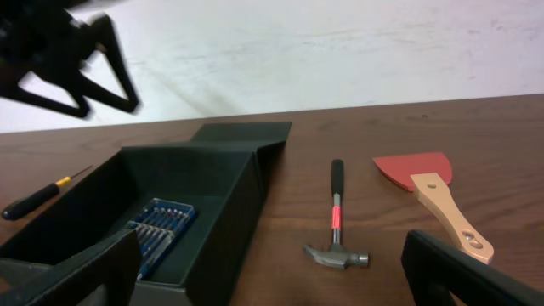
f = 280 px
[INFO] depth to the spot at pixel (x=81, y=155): 57 cm
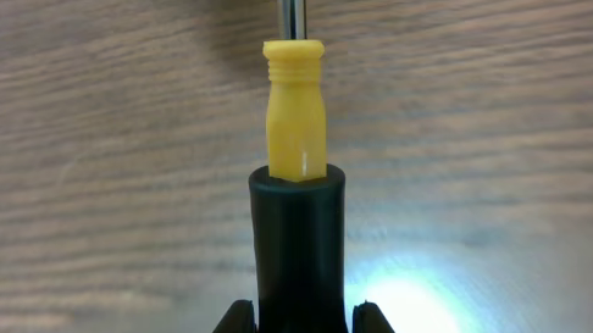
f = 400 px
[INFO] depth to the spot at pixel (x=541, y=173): 19 cm
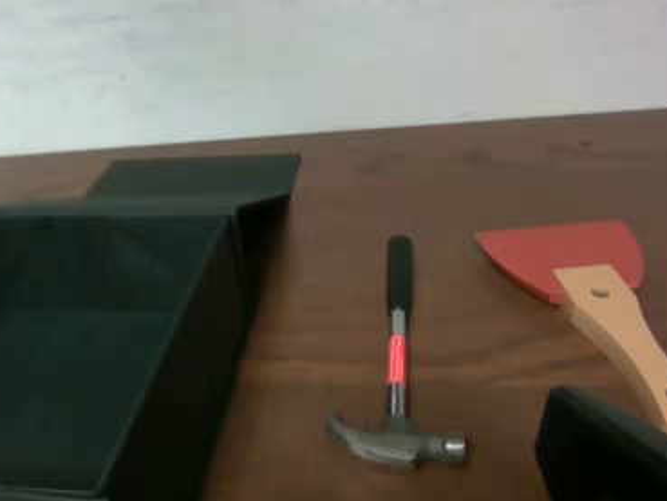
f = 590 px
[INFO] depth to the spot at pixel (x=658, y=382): 30 cm
